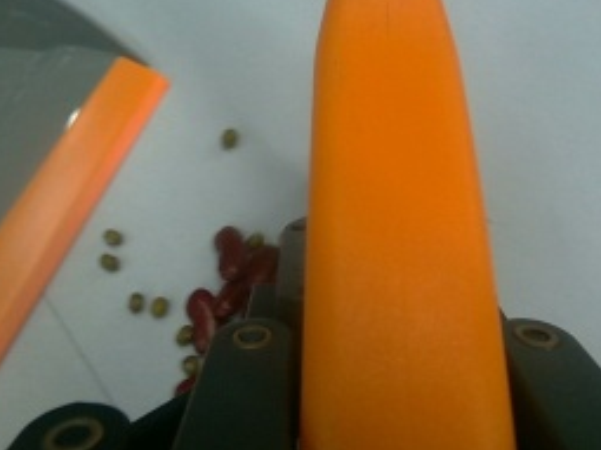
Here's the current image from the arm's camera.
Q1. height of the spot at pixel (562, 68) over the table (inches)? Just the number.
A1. 0.0

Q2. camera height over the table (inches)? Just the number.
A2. 5.1

